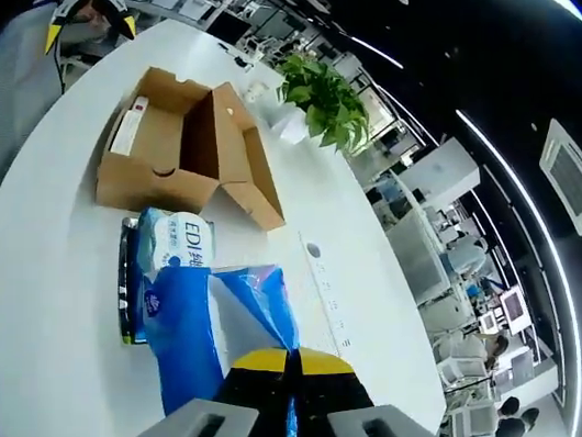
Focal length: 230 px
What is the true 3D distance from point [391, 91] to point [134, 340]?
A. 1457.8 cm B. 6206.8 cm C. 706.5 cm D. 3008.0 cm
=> C
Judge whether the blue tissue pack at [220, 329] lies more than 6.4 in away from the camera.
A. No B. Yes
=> A
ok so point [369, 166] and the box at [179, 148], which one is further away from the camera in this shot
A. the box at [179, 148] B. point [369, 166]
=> B
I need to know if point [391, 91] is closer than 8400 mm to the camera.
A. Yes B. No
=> A
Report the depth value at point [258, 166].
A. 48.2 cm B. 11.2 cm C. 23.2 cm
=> A
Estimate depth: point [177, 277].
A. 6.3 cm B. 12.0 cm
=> B
